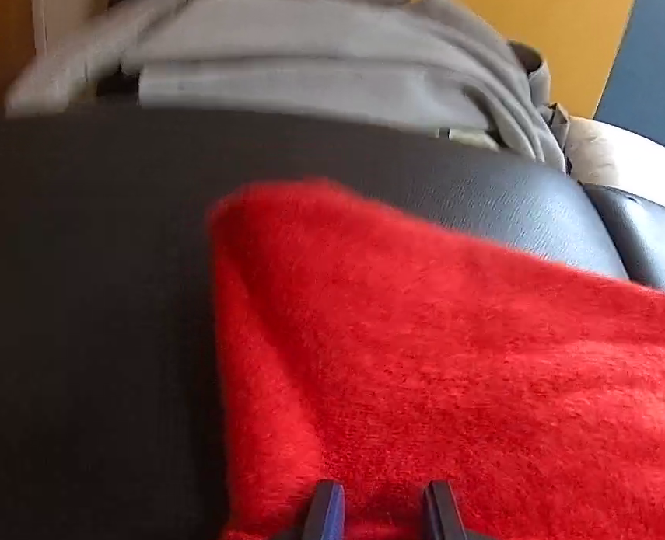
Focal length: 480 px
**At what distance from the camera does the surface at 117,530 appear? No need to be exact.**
Somewhere near 5 inches.

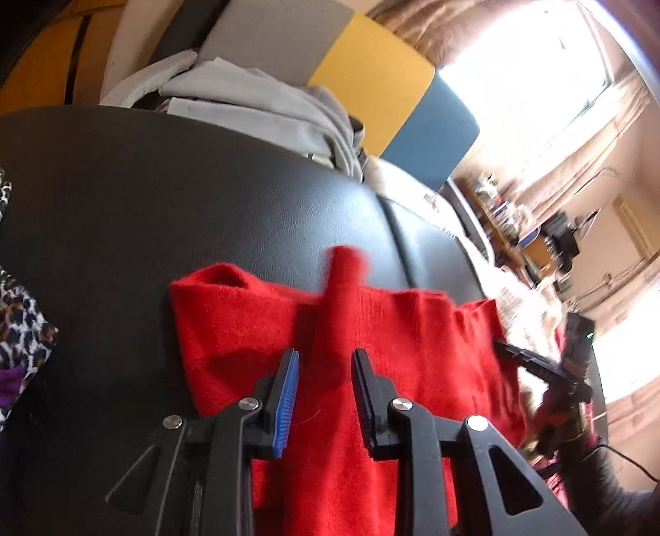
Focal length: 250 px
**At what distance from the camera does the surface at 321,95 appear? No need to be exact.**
Somewhere near 24 inches.

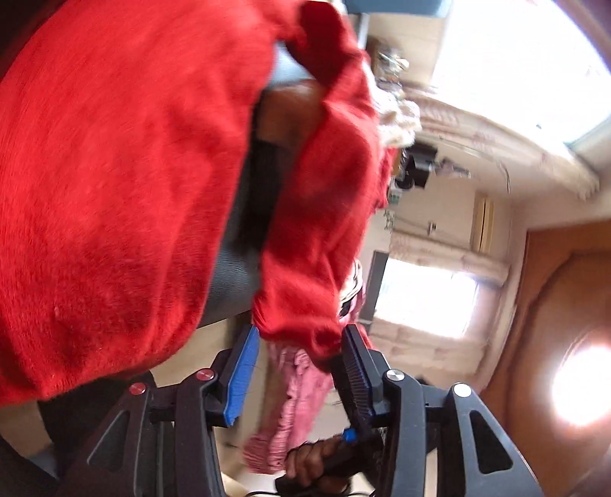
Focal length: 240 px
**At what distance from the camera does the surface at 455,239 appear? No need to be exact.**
Somewhere near 105 inches.

